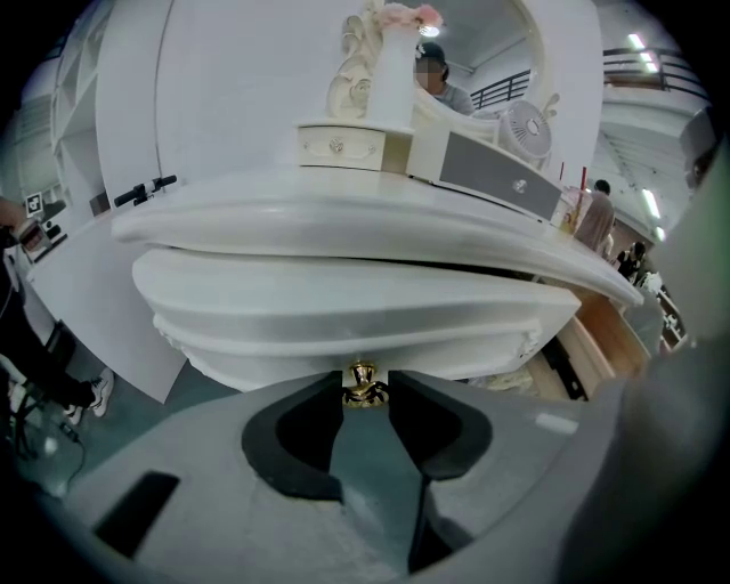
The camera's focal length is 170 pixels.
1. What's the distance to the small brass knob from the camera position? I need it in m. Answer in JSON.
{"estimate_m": 0.092}
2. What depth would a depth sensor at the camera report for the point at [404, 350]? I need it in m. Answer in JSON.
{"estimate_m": 0.099}
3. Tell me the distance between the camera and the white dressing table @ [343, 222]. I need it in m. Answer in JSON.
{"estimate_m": 0.076}
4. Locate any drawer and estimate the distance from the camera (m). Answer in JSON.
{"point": [343, 314], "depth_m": 0.090}
